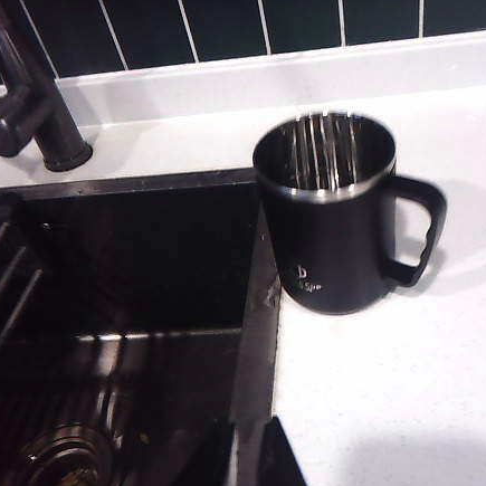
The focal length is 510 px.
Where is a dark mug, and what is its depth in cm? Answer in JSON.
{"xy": [327, 224], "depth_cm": 28.3}
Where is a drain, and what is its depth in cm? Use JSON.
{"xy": [64, 472], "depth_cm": 50.9}
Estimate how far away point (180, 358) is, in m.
0.58
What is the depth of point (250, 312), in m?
0.35
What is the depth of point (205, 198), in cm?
47.0
